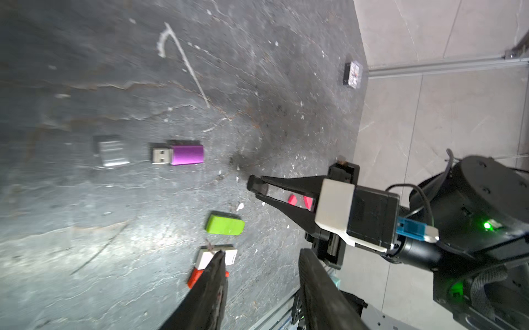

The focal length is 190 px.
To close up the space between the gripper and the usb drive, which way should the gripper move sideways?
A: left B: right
A
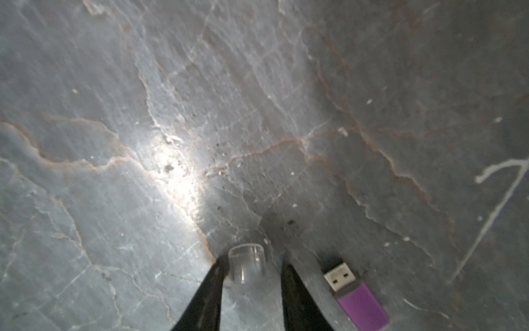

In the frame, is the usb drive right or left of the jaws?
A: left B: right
B
